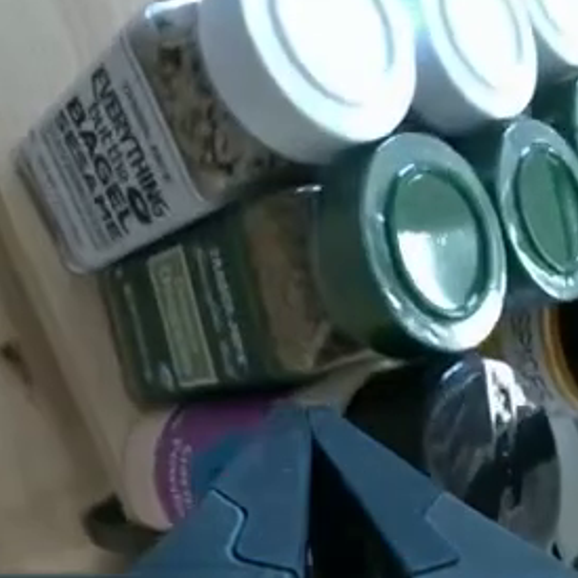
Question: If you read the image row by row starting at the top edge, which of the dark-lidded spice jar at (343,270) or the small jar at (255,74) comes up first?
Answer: the small jar

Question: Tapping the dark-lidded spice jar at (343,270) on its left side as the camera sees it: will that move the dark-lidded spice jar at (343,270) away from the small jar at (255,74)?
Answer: yes

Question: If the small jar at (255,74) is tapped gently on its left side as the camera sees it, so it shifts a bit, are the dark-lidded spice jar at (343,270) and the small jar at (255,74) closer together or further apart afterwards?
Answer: closer together

